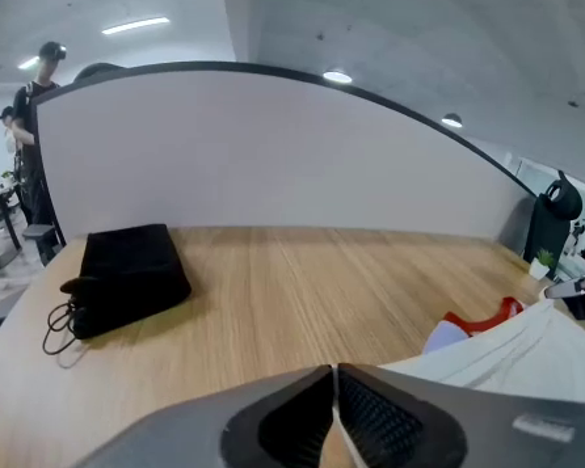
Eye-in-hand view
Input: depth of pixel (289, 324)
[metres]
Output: 0.167m
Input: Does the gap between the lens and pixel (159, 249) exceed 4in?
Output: yep
